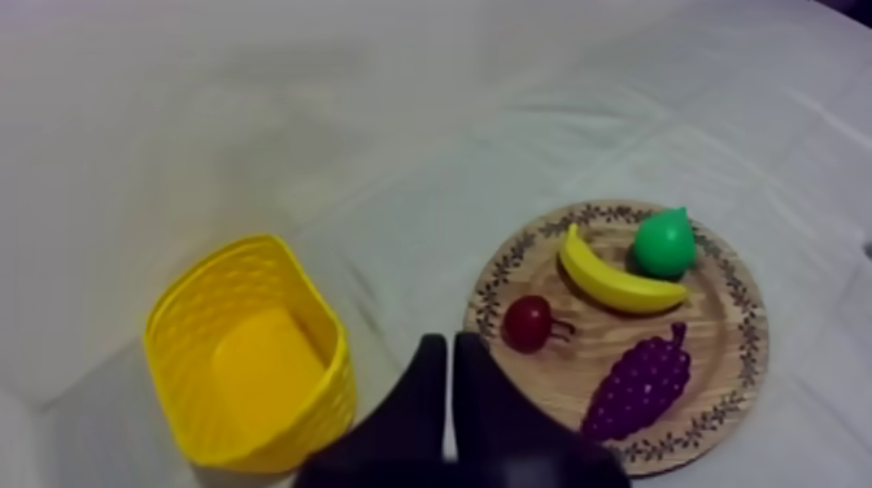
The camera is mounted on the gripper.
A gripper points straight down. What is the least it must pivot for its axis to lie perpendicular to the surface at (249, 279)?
About 82°
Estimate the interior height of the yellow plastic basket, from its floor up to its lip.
About 10.8cm
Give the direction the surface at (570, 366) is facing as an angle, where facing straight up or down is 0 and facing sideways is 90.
About 1°
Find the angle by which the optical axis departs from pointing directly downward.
About 41°
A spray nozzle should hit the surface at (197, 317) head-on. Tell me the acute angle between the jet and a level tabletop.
About 6°
